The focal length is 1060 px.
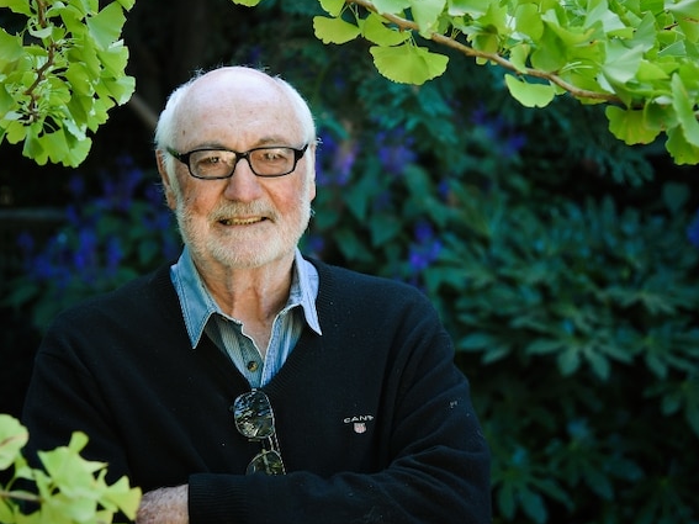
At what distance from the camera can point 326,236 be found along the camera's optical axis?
446 cm

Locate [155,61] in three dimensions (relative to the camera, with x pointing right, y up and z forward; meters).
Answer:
(-0.99, 1.03, 5.35)

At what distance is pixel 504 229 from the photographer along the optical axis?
434 centimetres

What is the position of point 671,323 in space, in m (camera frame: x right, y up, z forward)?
(1.17, -0.22, 3.94)

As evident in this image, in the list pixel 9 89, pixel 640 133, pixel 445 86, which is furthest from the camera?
pixel 445 86

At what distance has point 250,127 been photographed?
210cm

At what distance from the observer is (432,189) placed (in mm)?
4515

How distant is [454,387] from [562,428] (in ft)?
6.79

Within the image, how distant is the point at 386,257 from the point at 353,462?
2.28 meters

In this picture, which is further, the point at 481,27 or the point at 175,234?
the point at 175,234

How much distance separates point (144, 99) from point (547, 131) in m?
1.96

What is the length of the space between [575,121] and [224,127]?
2020 mm

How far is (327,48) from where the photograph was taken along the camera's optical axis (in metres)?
4.21

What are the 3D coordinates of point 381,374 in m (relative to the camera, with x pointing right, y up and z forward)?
(0.06, -0.23, 2.16)

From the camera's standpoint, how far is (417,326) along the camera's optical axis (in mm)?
2230

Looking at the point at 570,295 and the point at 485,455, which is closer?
the point at 485,455

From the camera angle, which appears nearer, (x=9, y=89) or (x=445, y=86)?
(x=9, y=89)

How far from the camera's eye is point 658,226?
4337 millimetres

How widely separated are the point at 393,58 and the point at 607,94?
312 millimetres

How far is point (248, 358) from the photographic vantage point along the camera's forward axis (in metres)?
2.16

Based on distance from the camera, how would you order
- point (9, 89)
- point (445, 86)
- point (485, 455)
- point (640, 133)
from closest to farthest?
point (640, 133), point (9, 89), point (485, 455), point (445, 86)

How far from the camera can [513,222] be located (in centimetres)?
450

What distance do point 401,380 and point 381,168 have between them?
2.39 m
